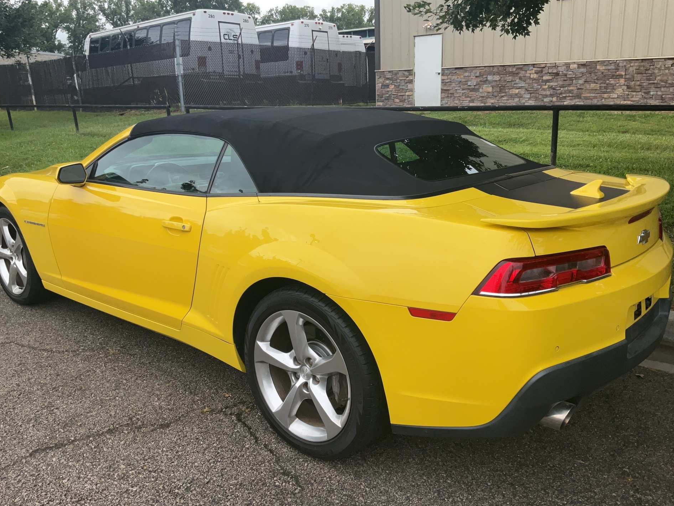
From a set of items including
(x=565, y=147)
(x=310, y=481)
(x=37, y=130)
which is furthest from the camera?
(x=37, y=130)

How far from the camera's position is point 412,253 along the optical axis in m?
2.18

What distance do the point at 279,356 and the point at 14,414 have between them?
147cm

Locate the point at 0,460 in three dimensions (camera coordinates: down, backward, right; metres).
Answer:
(0.92, -2.65, -1.49)

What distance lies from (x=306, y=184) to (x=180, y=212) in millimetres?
753

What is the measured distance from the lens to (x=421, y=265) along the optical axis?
7.06 ft

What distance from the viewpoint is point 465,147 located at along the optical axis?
10.5ft

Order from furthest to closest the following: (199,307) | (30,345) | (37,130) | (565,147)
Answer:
(37,130) → (565,147) → (30,345) → (199,307)

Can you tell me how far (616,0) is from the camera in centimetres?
1754

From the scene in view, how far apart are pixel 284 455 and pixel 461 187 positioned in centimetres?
143

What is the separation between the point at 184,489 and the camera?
8.00ft

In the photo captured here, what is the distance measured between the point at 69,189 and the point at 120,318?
91cm

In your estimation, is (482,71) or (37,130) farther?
(482,71)

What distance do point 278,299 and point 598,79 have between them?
18.5m

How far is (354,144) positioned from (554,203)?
95 centimetres

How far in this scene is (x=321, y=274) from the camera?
2358 millimetres

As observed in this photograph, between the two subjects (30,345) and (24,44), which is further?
(24,44)

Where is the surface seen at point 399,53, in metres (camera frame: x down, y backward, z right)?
(-7.10, -21.42, 2.21)

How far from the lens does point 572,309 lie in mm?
2053

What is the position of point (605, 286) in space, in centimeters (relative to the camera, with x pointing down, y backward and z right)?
(12, -218, 98)

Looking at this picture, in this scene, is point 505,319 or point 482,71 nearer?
point 505,319

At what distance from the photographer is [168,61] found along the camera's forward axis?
1956 centimetres

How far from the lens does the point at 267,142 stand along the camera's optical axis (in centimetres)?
294
